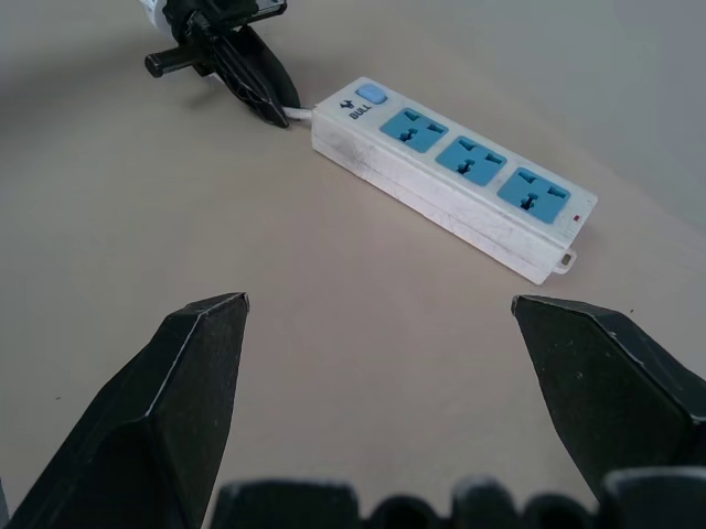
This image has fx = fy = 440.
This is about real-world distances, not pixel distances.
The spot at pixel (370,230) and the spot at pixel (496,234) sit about 77 mm from each other.
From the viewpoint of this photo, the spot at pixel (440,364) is 229 mm away.
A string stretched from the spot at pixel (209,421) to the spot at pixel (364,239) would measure 204 mm.
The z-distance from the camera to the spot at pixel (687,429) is 57 mm.
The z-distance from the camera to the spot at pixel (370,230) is 277 mm.
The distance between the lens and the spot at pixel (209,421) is 75 mm.
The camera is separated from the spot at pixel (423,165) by 261 mm.
